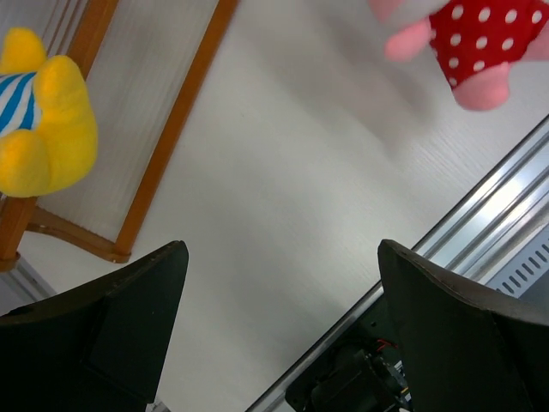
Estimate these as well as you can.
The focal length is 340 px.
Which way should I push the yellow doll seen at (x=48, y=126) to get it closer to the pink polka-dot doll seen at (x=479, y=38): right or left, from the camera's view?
right
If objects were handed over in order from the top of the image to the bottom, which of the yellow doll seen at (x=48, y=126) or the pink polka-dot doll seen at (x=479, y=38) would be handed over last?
the yellow doll
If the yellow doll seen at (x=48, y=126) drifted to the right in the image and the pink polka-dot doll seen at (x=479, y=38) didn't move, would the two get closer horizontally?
yes
